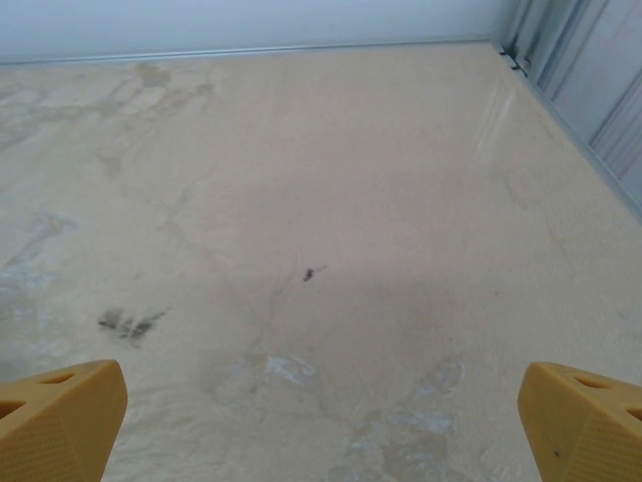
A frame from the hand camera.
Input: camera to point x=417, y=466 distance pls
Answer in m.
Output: 0.166
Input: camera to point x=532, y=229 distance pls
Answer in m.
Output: 0.248
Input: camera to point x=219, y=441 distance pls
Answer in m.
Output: 0.171
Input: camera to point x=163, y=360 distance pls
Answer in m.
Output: 0.192
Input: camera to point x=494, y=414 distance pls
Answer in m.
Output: 0.180
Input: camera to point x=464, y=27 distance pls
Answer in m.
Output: 0.472
